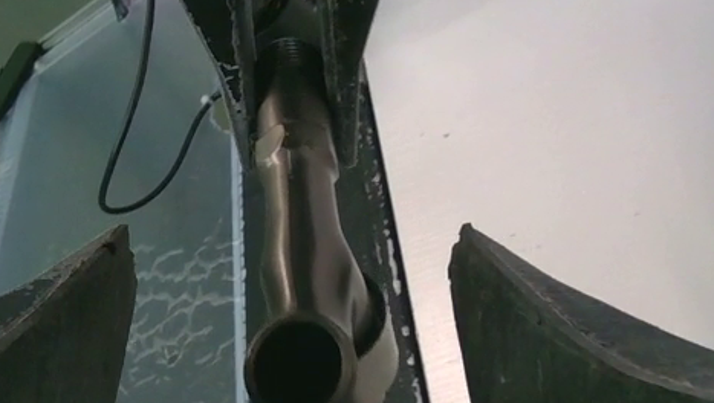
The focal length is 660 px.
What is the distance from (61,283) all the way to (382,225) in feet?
1.120

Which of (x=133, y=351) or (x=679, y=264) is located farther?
(x=133, y=351)

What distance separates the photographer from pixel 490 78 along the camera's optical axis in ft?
1.470

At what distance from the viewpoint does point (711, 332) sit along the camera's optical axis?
12.49 inches

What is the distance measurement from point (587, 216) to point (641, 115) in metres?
0.066

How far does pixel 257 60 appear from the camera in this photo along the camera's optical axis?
6.97 inches

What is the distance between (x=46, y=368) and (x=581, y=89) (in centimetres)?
37.5

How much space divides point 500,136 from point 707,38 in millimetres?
124

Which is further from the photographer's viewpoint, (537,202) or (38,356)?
(537,202)

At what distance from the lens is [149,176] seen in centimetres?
60.1

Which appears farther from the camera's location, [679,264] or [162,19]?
[162,19]

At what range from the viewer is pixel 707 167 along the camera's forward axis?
35.0 cm

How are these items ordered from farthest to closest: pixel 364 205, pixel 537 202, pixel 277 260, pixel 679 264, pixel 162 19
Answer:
pixel 162 19 > pixel 364 205 > pixel 537 202 > pixel 679 264 > pixel 277 260

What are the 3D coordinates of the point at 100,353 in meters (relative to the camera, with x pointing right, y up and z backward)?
(-0.047, -0.028, -0.119)

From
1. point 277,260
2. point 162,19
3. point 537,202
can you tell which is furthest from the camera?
point 162,19

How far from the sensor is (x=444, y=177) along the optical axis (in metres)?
0.433

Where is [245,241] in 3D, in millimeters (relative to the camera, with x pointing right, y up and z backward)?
(-85, -30, -496)

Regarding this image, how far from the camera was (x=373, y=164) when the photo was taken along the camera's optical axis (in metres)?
0.468

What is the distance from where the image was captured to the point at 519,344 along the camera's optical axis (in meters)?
0.109

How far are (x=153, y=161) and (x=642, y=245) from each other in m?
0.430

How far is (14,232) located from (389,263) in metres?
0.475

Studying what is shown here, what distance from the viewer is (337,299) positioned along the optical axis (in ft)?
0.421

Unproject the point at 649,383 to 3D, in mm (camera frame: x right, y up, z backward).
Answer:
(30, -19, -72)
